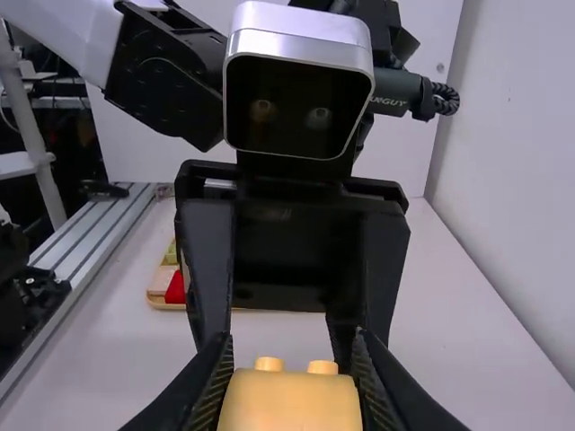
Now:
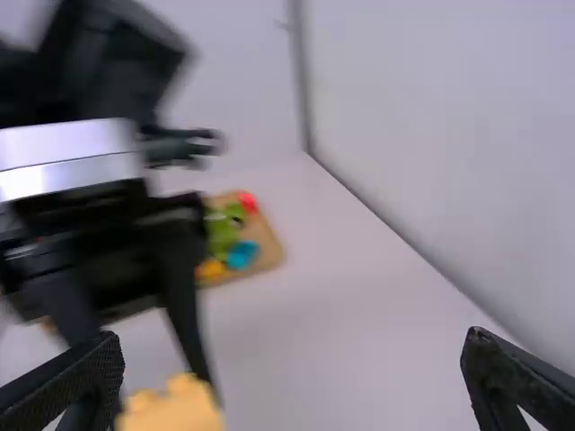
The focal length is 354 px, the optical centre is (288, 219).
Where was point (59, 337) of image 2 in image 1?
moved
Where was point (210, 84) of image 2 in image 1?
hidden
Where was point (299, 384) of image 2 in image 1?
out of view
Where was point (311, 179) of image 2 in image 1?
[426, 228]
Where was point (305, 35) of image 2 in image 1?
[462, 81]
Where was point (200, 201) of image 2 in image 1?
moved
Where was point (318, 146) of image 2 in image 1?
[437, 195]
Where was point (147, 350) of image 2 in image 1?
hidden
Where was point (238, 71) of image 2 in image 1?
hidden
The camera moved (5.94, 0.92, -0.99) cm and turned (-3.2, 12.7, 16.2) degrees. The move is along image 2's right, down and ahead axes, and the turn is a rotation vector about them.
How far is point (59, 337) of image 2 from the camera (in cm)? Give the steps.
Same point in image 1: it moved, so can't triangulate
Depth by eye ≈ 13.7 cm
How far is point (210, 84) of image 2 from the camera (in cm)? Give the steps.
Same point in image 1: hidden, so can't triangulate
Depth by eye ≈ 75.9 cm
